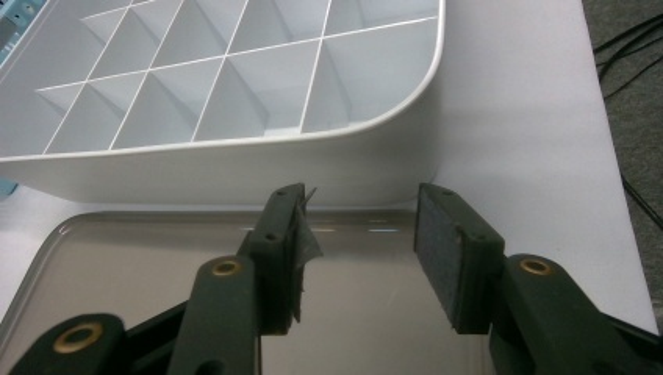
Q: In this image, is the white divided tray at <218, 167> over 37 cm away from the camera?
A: no
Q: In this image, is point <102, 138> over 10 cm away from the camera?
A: yes
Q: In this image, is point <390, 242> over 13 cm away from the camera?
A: yes
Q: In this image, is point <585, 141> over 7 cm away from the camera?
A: yes
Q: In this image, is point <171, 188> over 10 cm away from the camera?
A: yes
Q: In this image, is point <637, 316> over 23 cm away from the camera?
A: no
